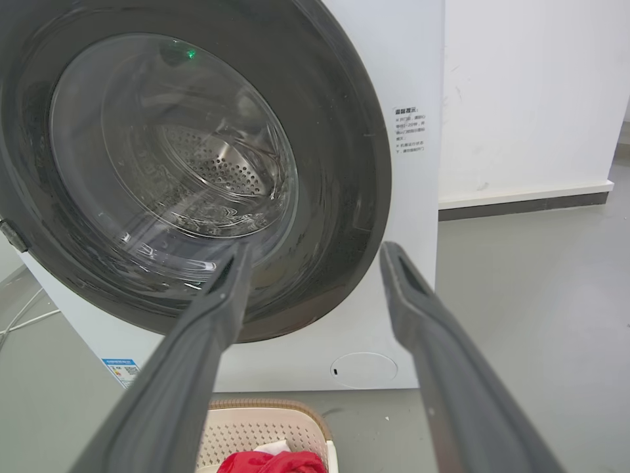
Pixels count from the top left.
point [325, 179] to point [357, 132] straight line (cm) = 6.2
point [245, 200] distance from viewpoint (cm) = 46.5
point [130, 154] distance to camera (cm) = 42.9
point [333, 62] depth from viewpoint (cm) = 26.8
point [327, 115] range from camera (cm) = 29.9
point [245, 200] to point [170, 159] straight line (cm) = 11.3
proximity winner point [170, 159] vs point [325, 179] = point [325, 179]
